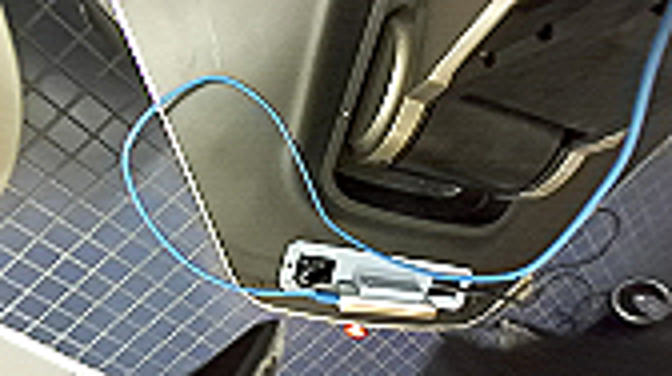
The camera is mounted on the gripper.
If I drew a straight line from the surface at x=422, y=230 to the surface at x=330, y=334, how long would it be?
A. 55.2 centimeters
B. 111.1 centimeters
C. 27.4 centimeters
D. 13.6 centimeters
A
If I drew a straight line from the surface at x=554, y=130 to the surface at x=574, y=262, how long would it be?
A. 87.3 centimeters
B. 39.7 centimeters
A
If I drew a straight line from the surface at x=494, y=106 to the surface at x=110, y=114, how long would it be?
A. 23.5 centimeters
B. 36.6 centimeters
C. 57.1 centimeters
C
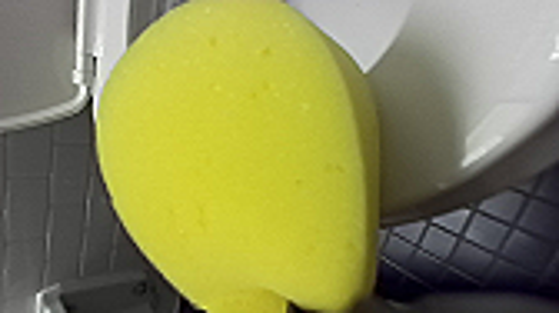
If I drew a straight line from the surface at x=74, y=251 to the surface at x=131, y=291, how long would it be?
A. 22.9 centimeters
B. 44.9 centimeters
A
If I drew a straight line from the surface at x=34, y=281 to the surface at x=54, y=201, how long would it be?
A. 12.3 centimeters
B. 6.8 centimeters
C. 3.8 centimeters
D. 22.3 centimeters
D
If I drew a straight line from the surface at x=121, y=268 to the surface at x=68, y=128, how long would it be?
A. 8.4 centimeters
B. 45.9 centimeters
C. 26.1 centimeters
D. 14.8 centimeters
B
